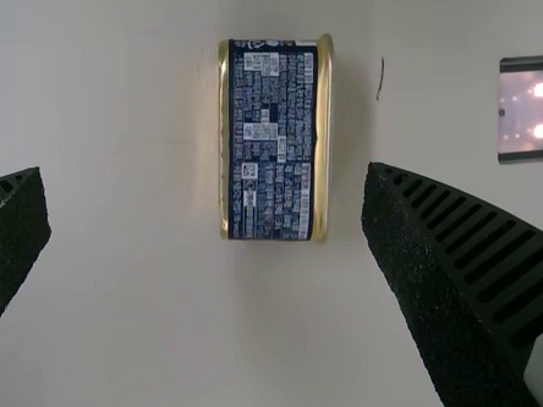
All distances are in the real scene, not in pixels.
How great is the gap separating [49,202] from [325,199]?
0.501ft

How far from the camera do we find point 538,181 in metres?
0.30

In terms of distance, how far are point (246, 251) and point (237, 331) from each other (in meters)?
0.05

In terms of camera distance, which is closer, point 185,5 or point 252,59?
point 252,59

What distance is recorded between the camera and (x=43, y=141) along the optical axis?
0.25 meters

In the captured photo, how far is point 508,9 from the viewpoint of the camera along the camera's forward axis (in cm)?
27.7

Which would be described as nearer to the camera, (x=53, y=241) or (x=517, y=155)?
(x=53, y=241)

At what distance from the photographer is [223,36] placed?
256 millimetres

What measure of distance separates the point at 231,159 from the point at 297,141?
0.03 metres

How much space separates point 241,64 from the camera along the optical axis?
0.684ft

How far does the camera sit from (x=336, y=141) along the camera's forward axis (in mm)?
277

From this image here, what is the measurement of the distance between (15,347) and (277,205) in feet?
0.59

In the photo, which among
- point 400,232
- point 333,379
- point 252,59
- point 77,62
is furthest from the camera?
point 333,379

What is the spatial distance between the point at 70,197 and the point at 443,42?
22.7 cm

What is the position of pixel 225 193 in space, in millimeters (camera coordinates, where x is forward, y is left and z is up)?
(220, 21, 5)

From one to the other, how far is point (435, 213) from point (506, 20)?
0.23 meters

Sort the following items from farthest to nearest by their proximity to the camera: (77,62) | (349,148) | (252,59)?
(349,148) → (77,62) → (252,59)

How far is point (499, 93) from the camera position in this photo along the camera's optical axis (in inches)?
11.26

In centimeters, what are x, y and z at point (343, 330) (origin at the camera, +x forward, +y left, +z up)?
(30.0, -4.3, -7.7)

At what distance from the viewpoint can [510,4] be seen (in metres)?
0.28

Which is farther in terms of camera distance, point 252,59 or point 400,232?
point 252,59

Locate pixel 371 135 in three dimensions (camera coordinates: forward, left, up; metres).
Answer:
(0.279, -0.057, 0.039)

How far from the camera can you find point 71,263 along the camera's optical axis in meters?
0.27
